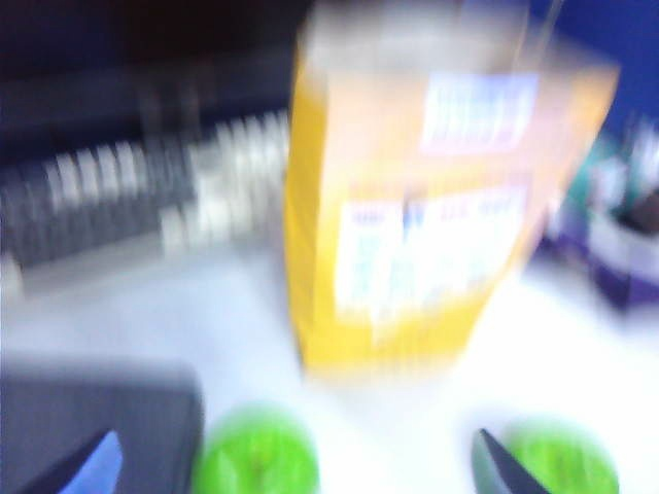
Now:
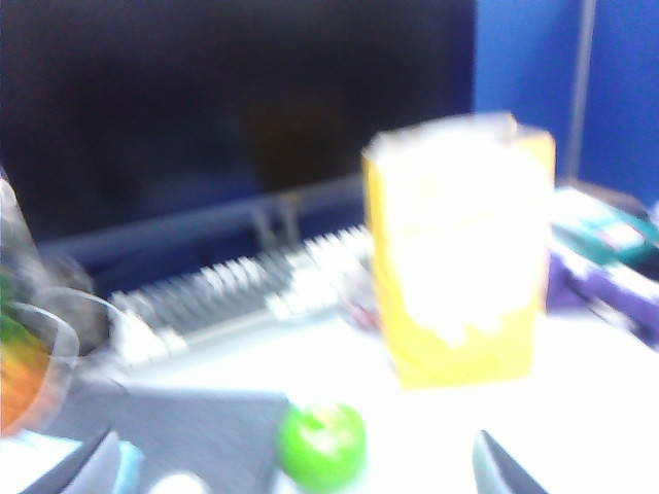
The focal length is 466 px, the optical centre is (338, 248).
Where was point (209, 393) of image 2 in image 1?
[78, 377]
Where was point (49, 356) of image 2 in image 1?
out of view
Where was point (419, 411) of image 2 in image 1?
[370, 393]
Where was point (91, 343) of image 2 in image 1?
out of view
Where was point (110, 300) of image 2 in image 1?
out of view
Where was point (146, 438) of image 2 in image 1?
out of view
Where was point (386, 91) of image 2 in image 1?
out of view
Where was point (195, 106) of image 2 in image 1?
out of view
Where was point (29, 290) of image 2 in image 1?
out of view
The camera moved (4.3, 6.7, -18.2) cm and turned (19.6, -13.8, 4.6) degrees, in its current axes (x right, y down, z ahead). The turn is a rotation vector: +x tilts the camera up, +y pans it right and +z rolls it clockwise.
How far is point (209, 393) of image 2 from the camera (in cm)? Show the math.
In image 1: (78, 377)
Lens distortion: small
With the camera's turn undone = (78, 377) rotated by (-19.6, 13.8, -4.6) degrees = (198, 569)
Shift in y = 569 - 393 = 176 px
Pixels from centre = 569 - 248 = 321 px
Depth = (focal length * move down - pixels from centre * move ahead) / shift = (466 * 6.7 - 321 * (-18.2)) / 176 = (3122.2 - (-5842.2)) / 176 = 8964.4 / 176 = 50.9 cm
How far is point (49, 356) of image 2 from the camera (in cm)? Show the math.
In image 1: out of view, so can't triangulate
Depth by eye ~ 55.3 cm
